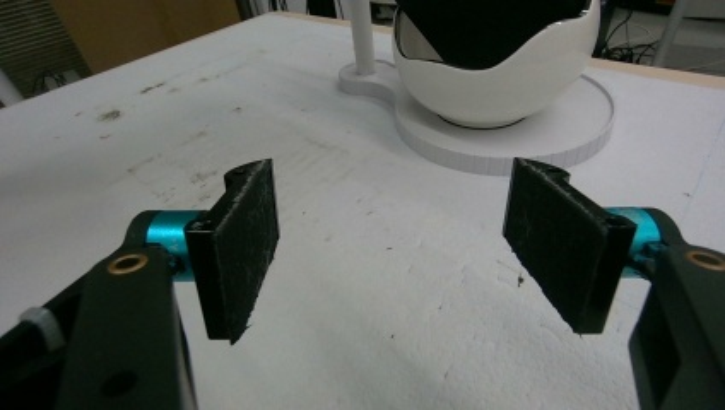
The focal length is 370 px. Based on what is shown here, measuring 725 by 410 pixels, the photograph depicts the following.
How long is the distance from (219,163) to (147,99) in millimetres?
210

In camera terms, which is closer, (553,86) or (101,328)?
(101,328)

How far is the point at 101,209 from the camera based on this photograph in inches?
11.12

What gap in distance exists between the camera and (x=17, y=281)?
23.5 centimetres

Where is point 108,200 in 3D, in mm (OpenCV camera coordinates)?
(-199, -3, 289)

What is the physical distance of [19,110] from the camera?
469mm

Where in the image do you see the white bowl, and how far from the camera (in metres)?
(495,81), 0.222 metres

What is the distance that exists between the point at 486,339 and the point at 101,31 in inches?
78.34

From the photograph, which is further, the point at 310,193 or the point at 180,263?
the point at 310,193

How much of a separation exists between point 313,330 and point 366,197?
0.330 ft

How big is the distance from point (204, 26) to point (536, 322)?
2042 mm

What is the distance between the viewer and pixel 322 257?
0.709 ft

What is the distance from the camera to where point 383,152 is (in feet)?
0.948

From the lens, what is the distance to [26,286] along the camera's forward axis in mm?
230

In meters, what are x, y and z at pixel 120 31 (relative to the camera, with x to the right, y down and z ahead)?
(-1.050, -0.753, 1.604)

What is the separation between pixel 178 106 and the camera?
16.18 inches

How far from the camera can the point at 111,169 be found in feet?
1.066

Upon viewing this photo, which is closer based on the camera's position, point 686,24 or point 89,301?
point 89,301
